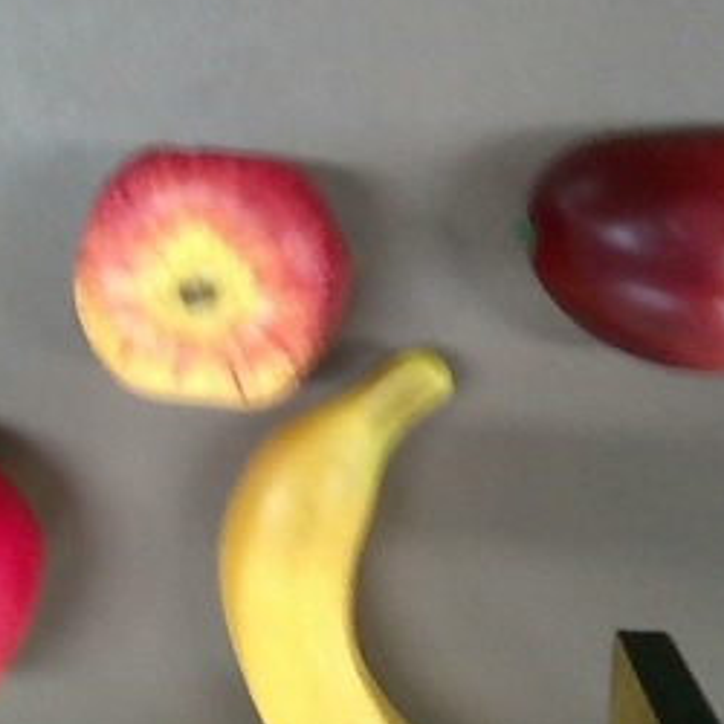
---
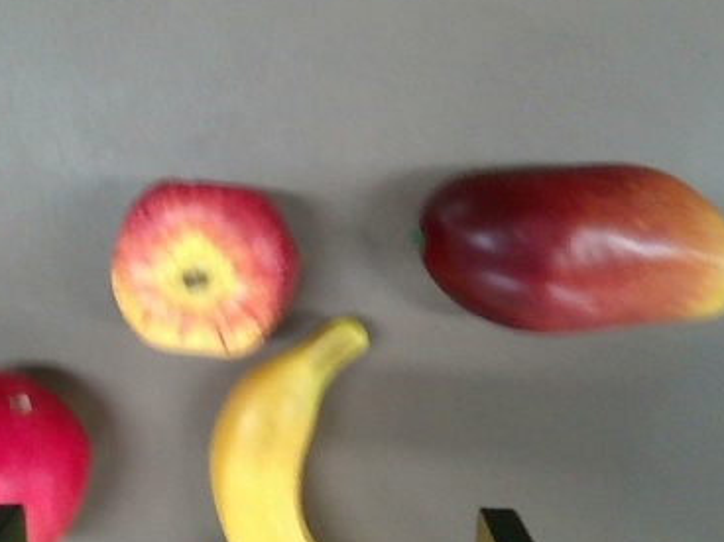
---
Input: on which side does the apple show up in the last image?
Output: Left.
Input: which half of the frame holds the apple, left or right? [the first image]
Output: Left.
